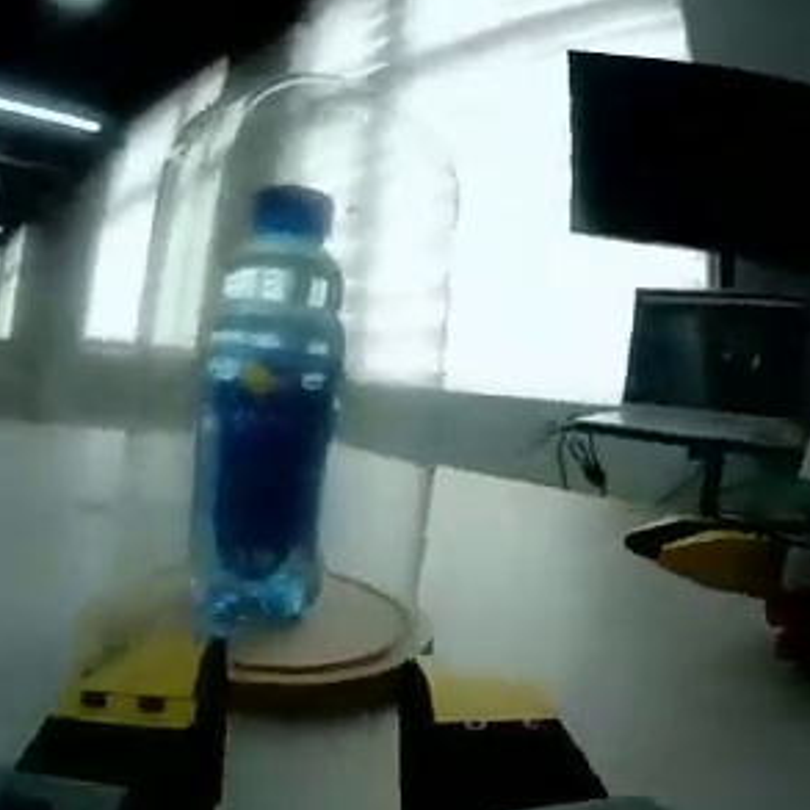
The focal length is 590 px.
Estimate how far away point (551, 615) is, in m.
0.354
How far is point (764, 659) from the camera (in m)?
0.255
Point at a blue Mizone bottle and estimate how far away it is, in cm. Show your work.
Location: (272, 352)
Endpoints: (201, 407), (334, 416)
Size in the image = √((334 − 201)² + (416 − 407)²) = 133 px
Actual size ≈ 6.1 cm
Depth = focal length × actual size ÷ size in the image = 590 × 6.1 ÷ 133 = 27.1 cm
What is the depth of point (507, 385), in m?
1.586
